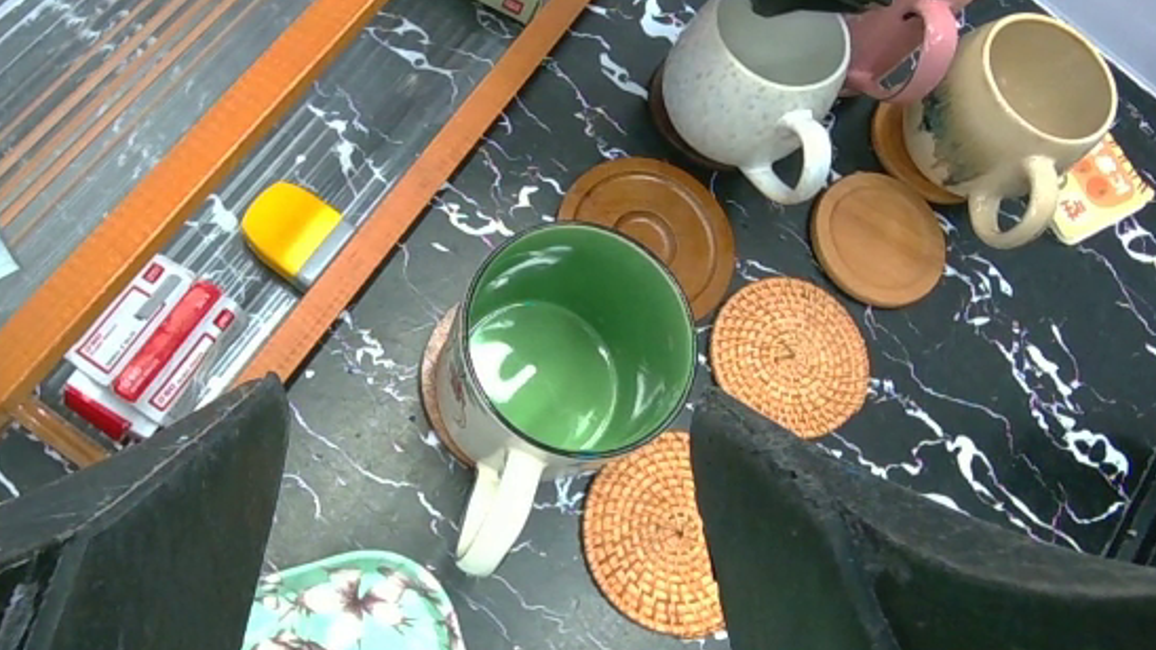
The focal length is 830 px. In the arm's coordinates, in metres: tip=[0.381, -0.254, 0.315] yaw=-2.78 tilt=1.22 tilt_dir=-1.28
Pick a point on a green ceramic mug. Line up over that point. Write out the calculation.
Green ceramic mug: at (566, 361)
Where the gripper would land: (383, 523)
Error right in the picture ~ 0.092 m
Error up in the picture ~ 0.085 m
Picture right, in the arm's axes = (cos(yaw), sin(yaw)) = (cos(-2.78), sin(-2.78)) = (-0.935, -0.354)
Picture up, in the arm's axes = (-sin(yaw), cos(yaw)) = (0.354, -0.935)
Move = error right * picture right + error up * picture up = 0.092 * (-0.935, -0.354) + 0.085 * (0.354, -0.935) = (-0.056, -0.112) m
New position = tip + move = (0.381, -0.254) + (-0.056, -0.112) = (0.325, -0.366) m
Distance to move = sqrt((-0.056)**2 + (-0.112)**2) = 0.125 m
Already lined up (within 0.02 m)? 0.125 >= 0.02, so no
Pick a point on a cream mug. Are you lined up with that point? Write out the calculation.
Cream mug: at (745, 93)
Where the gripper would land: (383, 523)
Error right in the picture ~ 0.174 m
Error up in the picture ~ 0.217 m
Picture right, in the arm's axes = (cos(yaw), sin(yaw)) = (cos(-2.78), sin(-2.78)) = (-0.935, -0.354)
Picture up, in the arm's axes = (-sin(yaw), cos(yaw)) = (0.354, -0.935)
Move = error right * picture right + error up * picture up = 0.174 * (-0.935, -0.354) + 0.217 * (0.354, -0.935) = (-0.086, -0.264) m
New position = tip + move = (0.381, -0.254) + (-0.086, -0.264) = (0.295, -0.518) m
Distance to move = sqrt((-0.086)**2 + (-0.264)**2) = 0.278 m
Lined up (within 0.02 m)? 0.278 >= 0.02, so no
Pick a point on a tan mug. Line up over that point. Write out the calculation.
Tan mug: at (984, 134)
Where the gripper would land: (383, 523)
Error right in the picture ~ 0.321 m
Error up in the picture ~ 0.213 m
Picture right, in the arm's axes = (cos(yaw), sin(yaw)) = (cos(-2.78), sin(-2.78)) = (-0.935, -0.354)
Picture up, in the arm's axes = (-sin(yaw), cos(yaw)) = (0.354, -0.935)
Move = error right * picture right + error up * picture up = 0.321 * (-0.935, -0.354) + 0.213 * (0.354, -0.935) = (-0.225, -0.313) m
New position = tip + move = (0.381, -0.254) + (-0.225, -0.313) = (0.156, -0.567) m
Distance to move = sqrt((-0.225)**2 + (-0.313)**2) = 0.385 m
Already lined up (within 0.02 m)? 0.385 >= 0.02, so no
